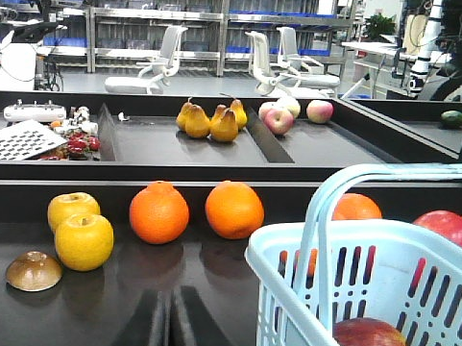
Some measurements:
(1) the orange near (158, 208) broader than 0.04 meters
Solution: Yes
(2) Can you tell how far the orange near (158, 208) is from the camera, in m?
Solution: Depth: 0.707 meters.
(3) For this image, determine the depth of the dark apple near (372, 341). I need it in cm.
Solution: Its depth is about 44.0 centimeters.
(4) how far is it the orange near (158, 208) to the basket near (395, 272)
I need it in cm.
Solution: approx 33.5 centimeters
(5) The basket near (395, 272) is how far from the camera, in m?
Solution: The camera is 0.489 meters from the basket near (395, 272).
